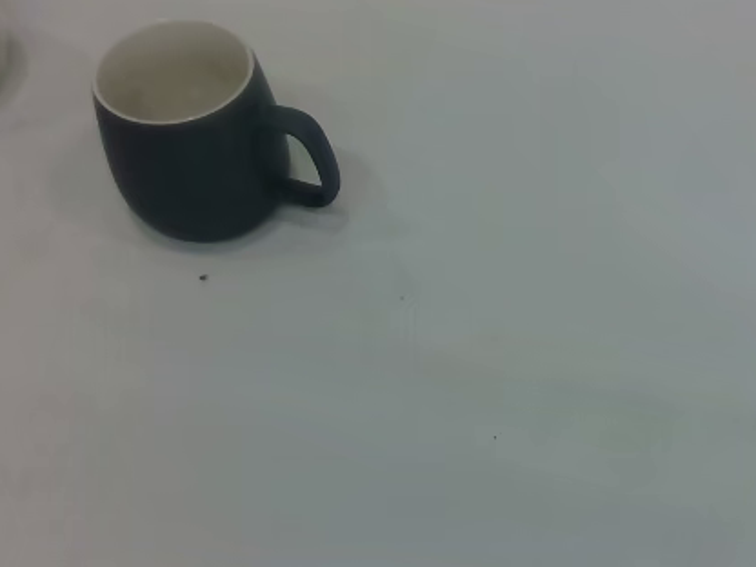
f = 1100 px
Give me the depth of the rounded blue-grey mug. Report lengths in cm. Answer: 54.2
How much is the width of the rounded blue-grey mug in cm? Answer: 9.1
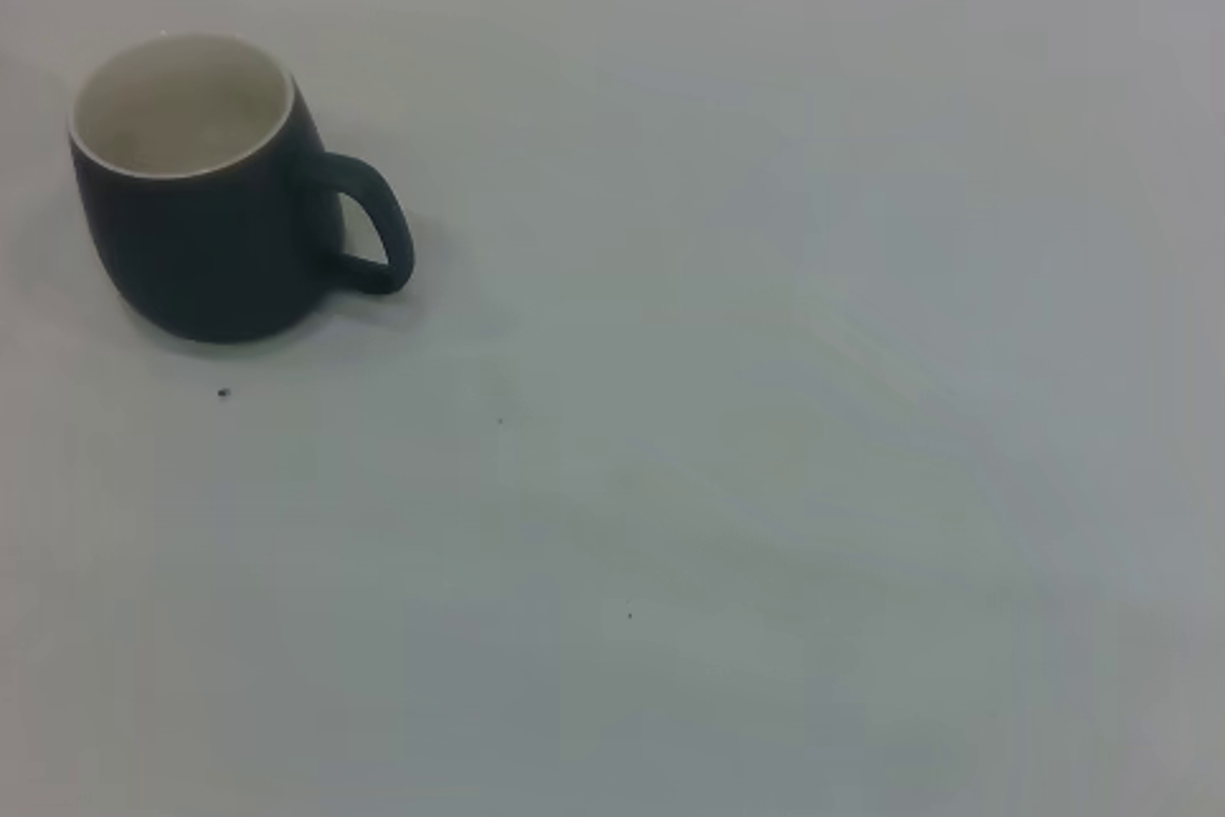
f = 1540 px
Give me the depth of the cup. Report lengths in cm. Answer: 53.8
How much is the width of the cup in cm? Answer: 9.1
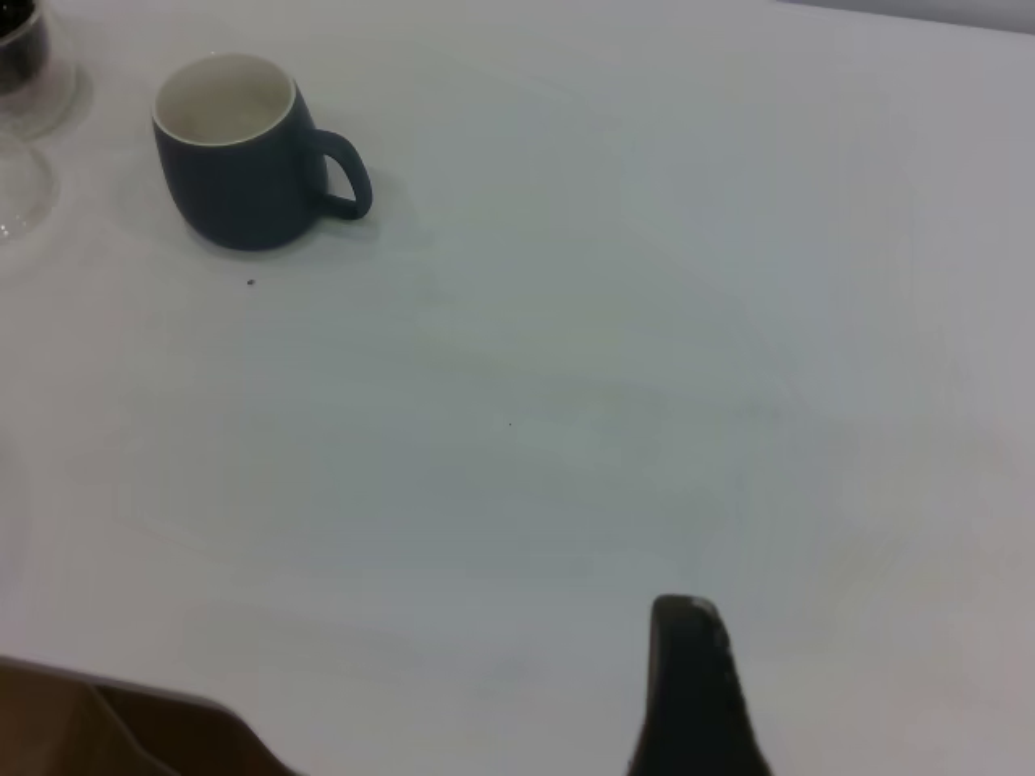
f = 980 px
Give me the depth of the grey cup. Report lengths in cm. Answer: 53.8
How much is the width of the grey cup in cm? Answer: 9.2
